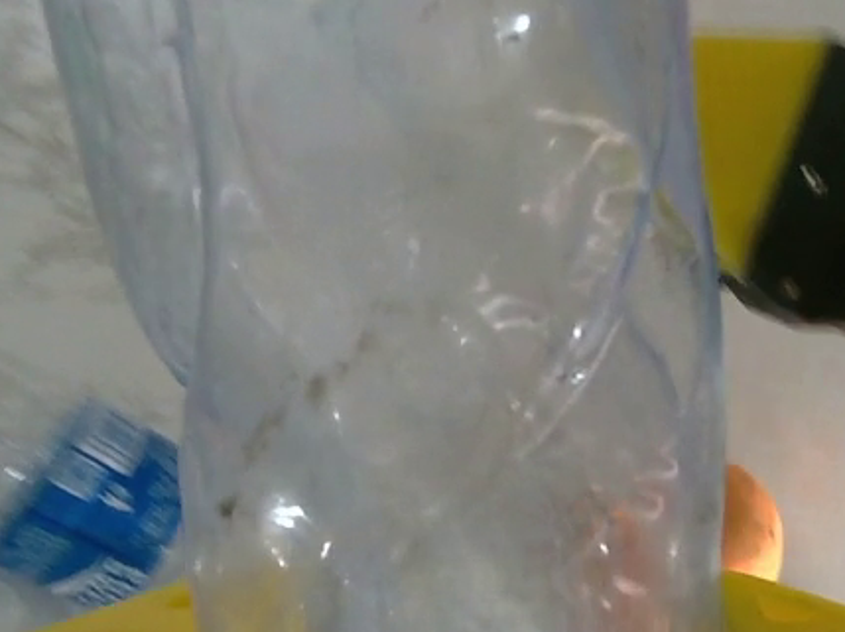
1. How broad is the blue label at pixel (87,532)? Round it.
0.05 meters
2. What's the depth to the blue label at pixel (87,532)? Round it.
0.25 meters
